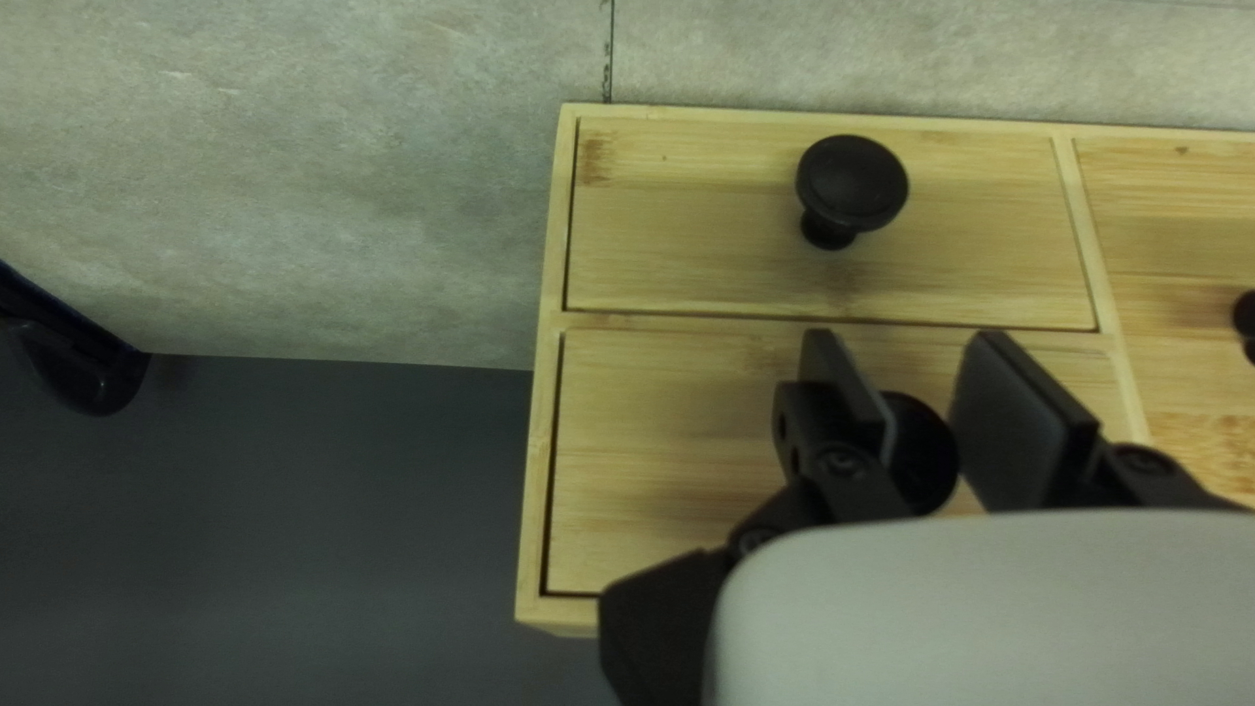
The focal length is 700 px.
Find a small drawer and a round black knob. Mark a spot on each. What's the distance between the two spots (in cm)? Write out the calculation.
Small drawer: at (690, 246), depth ≈ 20.2 cm
Round black knob: at (852, 175), depth ≈ 18.9 cm
Offset across the image ≈ 4.6 cm
Depth offset = 20.2 - 18.9 = 1.3 cm
Total distance = √(offset across the image² + depth offset²) = √(4.6² + 1.3²) = 4.8 cm
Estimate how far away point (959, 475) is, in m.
0.159
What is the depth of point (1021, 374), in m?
0.134
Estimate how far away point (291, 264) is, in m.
0.349
